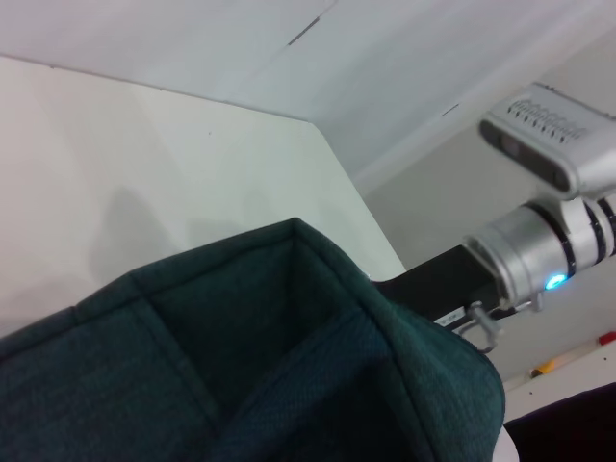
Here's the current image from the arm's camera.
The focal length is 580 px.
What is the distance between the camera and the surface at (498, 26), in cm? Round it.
I'd say 86 cm.
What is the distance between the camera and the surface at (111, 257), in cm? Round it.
I'd say 38 cm.
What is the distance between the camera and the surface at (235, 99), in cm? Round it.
I'd say 66 cm.
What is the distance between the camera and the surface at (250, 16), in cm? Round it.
I'd say 53 cm.
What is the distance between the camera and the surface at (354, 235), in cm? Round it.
I'd say 76 cm.
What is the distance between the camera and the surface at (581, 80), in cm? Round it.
I'd say 123 cm.
